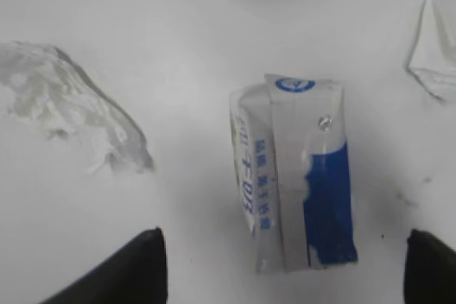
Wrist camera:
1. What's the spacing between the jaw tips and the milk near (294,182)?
3.6cm
